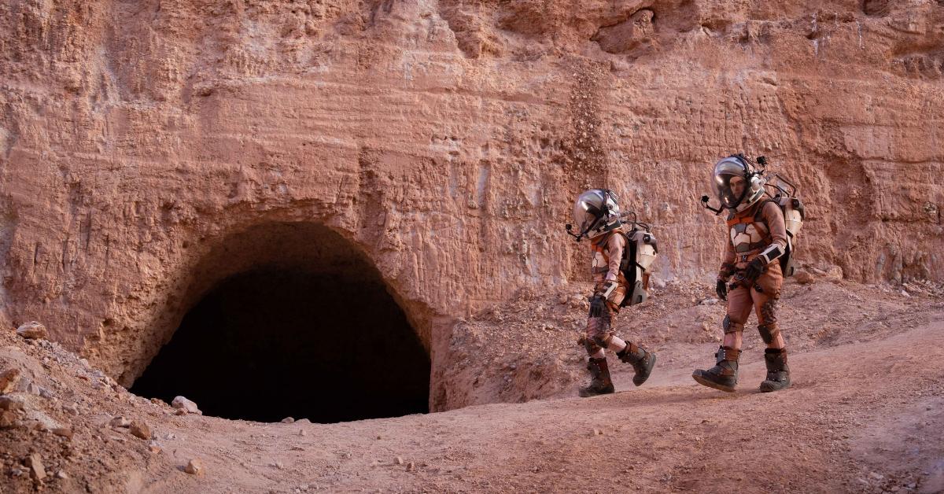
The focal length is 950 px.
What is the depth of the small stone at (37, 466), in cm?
447.7
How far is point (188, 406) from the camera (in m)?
7.455
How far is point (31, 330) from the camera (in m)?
7.348
